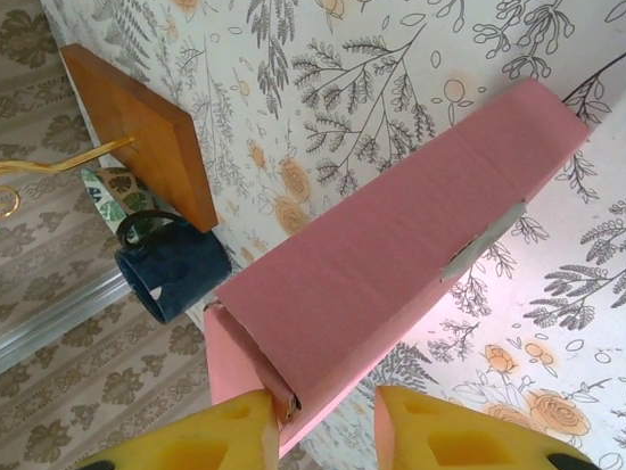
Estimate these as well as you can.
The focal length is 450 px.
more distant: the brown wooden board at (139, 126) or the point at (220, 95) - the brown wooden board at (139, 126)
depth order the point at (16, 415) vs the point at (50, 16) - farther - the point at (16, 415)
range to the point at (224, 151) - 0.345 m
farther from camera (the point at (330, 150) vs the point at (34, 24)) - the point at (34, 24)
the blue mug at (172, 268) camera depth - 0.429 m
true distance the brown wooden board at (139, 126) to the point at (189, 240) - 0.116 m
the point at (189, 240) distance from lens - 0.446 m
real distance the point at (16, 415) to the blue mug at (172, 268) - 0.556 m
